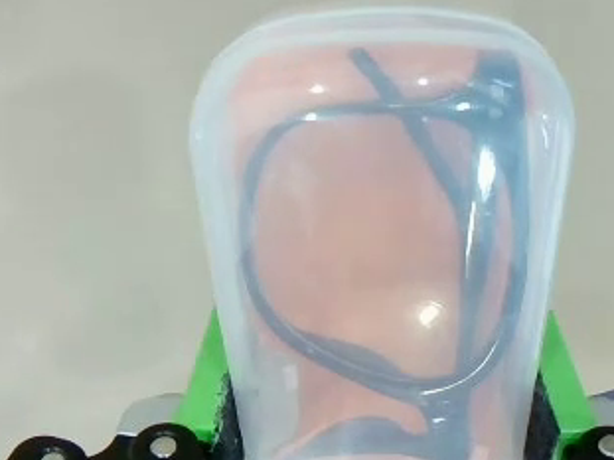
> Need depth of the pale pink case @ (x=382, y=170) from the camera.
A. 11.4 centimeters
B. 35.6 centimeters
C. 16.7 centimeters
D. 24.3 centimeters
A
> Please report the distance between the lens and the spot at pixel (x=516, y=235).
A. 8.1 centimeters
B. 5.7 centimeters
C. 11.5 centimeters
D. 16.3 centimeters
C
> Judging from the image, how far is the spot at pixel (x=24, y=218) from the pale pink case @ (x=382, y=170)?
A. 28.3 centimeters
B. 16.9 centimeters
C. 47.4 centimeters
A
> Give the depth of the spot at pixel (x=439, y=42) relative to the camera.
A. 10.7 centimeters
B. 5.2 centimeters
A
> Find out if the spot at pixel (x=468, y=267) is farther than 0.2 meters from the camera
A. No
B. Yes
A
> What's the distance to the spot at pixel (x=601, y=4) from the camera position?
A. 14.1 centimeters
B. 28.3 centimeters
B
